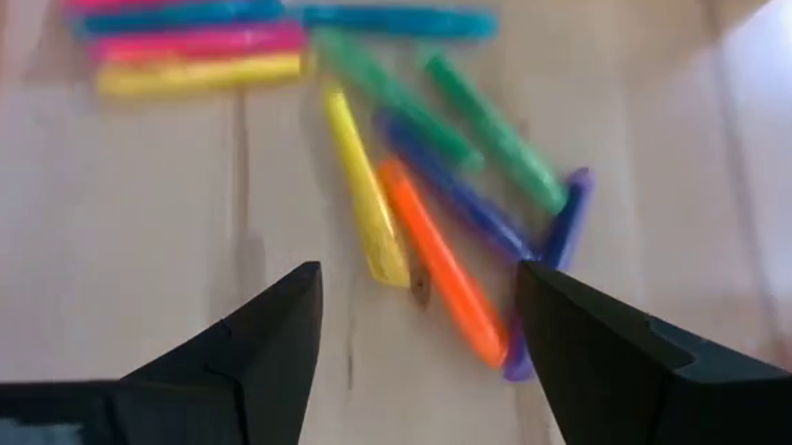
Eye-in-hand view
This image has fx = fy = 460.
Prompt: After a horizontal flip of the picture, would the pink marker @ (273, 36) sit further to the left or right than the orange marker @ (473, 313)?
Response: Right

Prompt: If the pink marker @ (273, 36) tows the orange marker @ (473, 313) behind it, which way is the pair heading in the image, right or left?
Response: Left

